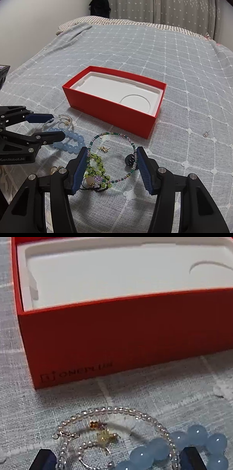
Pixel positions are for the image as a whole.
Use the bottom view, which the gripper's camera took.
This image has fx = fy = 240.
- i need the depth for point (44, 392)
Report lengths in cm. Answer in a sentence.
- Point (44, 392) appears at a camera distance of 15.2 centimetres.
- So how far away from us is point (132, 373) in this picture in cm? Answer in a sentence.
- Point (132, 373) is at a depth of 16.6 centimetres.
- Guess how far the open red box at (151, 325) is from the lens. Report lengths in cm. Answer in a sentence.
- The distance between the camera and the open red box at (151, 325) comes out to 14.4 centimetres.
